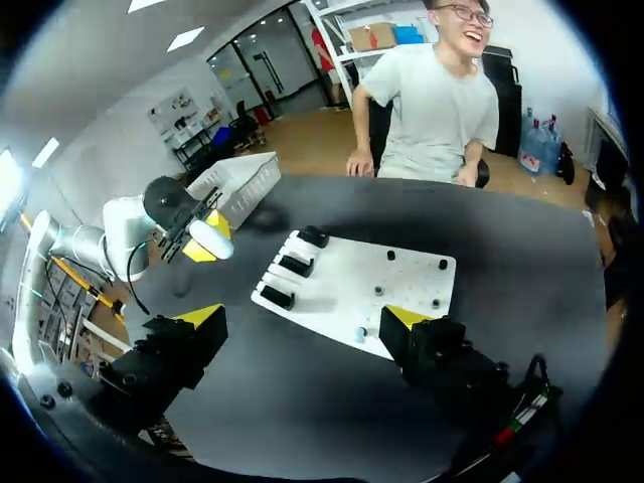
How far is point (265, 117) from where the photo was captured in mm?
4152

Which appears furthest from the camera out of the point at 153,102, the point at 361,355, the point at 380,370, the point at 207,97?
the point at 207,97

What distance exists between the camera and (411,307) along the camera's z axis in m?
0.24

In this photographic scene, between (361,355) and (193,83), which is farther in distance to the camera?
(193,83)

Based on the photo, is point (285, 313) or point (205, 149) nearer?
point (285, 313)

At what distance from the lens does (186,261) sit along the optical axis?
514 mm

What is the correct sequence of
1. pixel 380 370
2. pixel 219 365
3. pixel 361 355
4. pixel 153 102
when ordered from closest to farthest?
pixel 380 370, pixel 361 355, pixel 219 365, pixel 153 102

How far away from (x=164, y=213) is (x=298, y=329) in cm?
25.8

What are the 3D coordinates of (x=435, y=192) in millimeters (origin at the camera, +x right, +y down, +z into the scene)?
(241, -81, 356)

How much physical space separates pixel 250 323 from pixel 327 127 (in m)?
3.03

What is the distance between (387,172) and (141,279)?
3.212 feet

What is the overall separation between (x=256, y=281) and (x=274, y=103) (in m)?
4.76

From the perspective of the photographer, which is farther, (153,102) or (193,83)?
(193,83)

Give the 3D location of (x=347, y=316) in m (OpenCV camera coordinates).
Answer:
(0.050, 0.110, 0.270)

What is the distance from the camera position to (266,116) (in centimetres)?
414.5

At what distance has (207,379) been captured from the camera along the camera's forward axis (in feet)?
0.89

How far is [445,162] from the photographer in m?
0.61

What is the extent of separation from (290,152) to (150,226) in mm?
2497

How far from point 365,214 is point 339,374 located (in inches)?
10.92

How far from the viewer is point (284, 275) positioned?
358 millimetres

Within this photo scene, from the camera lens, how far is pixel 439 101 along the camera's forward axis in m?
0.49

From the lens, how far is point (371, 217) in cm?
37.8

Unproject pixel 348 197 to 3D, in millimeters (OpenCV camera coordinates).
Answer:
(80, -78, 438)
